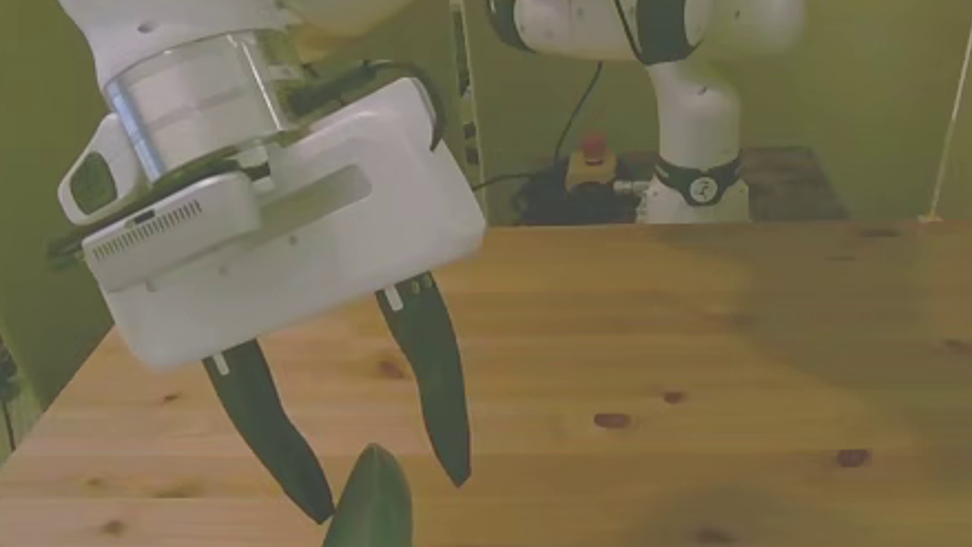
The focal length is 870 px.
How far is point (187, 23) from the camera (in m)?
0.360
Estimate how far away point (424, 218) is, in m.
0.363
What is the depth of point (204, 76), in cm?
36.1
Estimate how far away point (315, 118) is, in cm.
38.5
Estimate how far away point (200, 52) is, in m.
0.361
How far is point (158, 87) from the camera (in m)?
0.360
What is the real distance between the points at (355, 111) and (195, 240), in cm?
11.0
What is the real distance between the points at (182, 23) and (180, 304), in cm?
13.3
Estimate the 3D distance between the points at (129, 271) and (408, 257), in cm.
15.4
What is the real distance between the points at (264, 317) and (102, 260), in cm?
8.9
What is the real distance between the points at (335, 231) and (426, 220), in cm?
4.5
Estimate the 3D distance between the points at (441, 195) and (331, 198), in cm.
5.3
